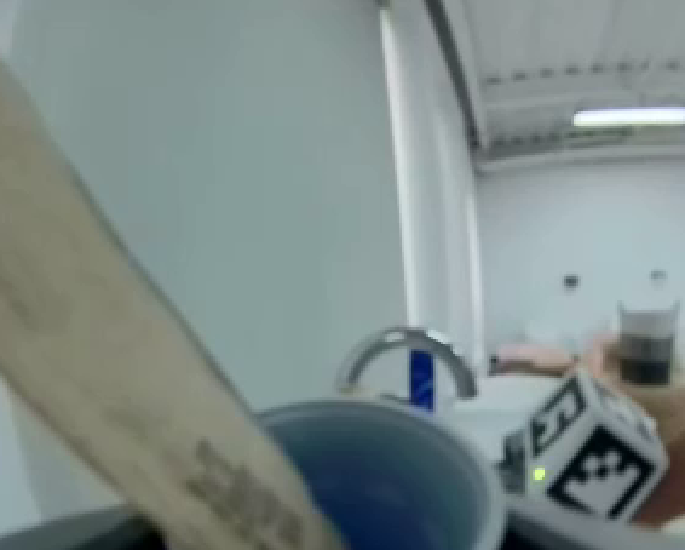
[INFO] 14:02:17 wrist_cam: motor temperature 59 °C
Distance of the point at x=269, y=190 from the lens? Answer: Around 67 centimeters.
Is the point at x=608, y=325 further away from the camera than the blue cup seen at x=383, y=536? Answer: Yes
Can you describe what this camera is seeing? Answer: A pale, wooden-looking piece with dark printing on it slants across the left side, next to an open blue container. Behind them are a curved metal faucet, a white cube with black-and-white marker patterns, and someone's hand near a clear container of dark liquid. The room has pale walls and a bright light on the ceiling.
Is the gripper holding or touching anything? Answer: It seems to be holding a long, flat, pale wooden-looking piece, though the contact point is out of view.
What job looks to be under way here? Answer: It may be stirring or handling something at a blue container near a sink, but one photo isn't enough to be sure.
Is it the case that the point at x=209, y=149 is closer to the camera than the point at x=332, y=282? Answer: Yes
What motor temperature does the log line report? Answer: The log line reports a motor temperature of 59 °C.
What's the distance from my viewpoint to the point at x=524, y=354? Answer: Approximately 225 centimeters.
